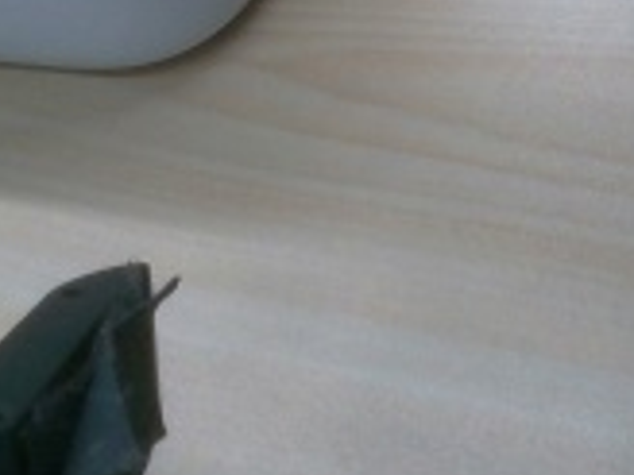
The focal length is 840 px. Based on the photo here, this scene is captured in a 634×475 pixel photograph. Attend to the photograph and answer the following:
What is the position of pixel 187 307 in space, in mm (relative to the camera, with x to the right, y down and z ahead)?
(-23, 13, 153)

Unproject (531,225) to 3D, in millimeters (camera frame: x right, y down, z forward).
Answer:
(37, -2, 143)

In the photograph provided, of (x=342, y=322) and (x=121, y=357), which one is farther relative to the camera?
(x=342, y=322)

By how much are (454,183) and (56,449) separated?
0.098 metres

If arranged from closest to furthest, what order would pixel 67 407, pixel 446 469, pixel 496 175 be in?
pixel 67 407 < pixel 446 469 < pixel 496 175

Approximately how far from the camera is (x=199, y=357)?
0.147 meters

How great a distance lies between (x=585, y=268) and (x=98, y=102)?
0.111 m

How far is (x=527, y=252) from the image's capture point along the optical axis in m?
0.141

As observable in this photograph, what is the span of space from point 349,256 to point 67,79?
0.086m

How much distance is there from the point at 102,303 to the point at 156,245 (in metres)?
0.076

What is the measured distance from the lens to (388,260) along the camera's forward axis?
14.7 cm

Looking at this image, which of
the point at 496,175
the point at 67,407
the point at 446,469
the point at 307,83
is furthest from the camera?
the point at 307,83

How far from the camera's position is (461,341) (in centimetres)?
13.6

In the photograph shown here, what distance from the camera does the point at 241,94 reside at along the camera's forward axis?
0.584 feet

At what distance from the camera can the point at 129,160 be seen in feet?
0.578

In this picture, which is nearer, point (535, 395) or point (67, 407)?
point (67, 407)

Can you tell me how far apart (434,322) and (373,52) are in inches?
2.53

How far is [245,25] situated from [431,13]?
4.2 cm

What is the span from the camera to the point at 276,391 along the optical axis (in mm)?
139

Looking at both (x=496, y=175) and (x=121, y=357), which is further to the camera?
(x=496, y=175)

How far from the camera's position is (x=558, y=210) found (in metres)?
0.144

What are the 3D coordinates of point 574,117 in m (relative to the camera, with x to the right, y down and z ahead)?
(0.048, -0.022, 0.153)

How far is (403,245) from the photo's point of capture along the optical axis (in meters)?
0.148
